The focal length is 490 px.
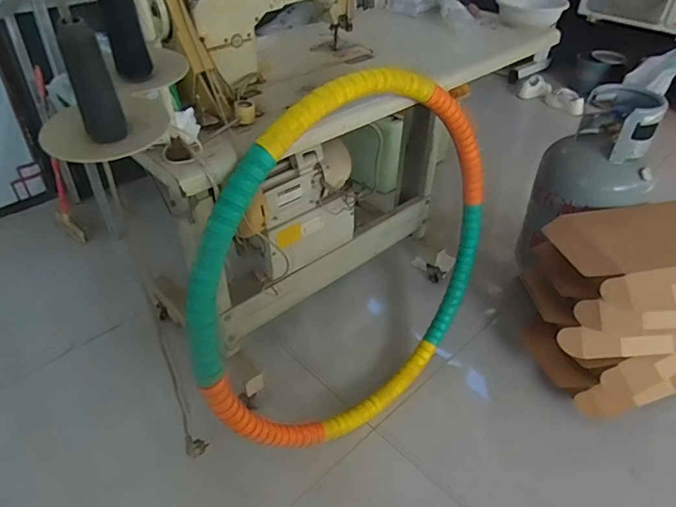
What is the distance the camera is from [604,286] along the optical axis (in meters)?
1.14

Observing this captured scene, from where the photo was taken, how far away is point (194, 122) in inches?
33.19

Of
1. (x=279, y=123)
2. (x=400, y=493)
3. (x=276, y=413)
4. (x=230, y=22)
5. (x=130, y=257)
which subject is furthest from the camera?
(x=130, y=257)

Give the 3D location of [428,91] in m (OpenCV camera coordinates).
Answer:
(0.190, -0.339, 1.027)

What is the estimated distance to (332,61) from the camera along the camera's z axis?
1.16 m

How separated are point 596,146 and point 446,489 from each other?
3.312 feet

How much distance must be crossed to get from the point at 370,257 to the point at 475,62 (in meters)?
0.67

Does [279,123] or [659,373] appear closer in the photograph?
[279,123]

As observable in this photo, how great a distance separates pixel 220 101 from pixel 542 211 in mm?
1031

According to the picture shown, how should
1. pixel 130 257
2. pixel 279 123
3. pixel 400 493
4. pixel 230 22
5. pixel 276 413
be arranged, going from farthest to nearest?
pixel 130 257
pixel 276 413
pixel 400 493
pixel 230 22
pixel 279 123

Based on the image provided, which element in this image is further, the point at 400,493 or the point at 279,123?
the point at 400,493

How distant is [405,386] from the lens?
1368 millimetres

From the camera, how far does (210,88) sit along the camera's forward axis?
0.91 metres

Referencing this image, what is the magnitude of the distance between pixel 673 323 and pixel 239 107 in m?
1.16

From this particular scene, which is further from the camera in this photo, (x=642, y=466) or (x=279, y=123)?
(x=642, y=466)

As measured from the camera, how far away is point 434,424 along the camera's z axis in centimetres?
239.6

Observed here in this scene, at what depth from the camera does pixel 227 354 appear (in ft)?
4.14

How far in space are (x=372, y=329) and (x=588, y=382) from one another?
645 millimetres

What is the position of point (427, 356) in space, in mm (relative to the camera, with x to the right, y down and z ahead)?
(254, 293, 1395)

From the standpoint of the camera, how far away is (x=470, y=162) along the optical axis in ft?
4.01

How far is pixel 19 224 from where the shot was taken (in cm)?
191.6

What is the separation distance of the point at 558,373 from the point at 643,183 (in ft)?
1.87

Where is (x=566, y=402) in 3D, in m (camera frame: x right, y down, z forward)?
(0.627, 0.411, 1.346)
